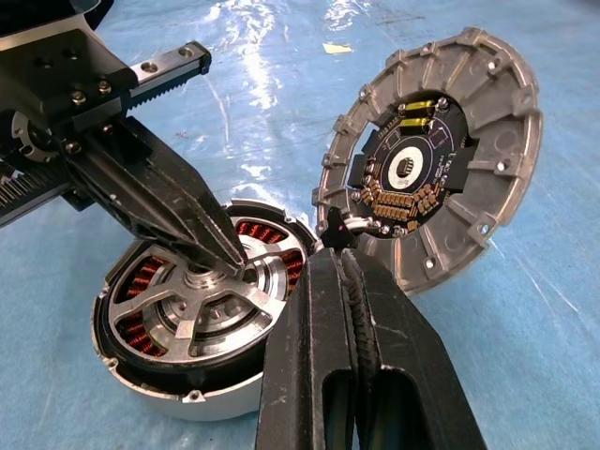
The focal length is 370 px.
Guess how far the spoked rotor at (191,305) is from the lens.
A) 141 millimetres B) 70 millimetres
A) 141 millimetres

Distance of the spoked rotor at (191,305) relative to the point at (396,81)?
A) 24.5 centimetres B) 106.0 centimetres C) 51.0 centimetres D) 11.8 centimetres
D) 11.8 centimetres

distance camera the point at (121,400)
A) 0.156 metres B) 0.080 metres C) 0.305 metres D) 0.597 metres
A) 0.156 metres

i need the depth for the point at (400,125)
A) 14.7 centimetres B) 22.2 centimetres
A) 14.7 centimetres

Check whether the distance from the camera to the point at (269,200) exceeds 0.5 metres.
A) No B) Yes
A) No

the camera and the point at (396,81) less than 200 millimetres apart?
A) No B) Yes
B) Yes

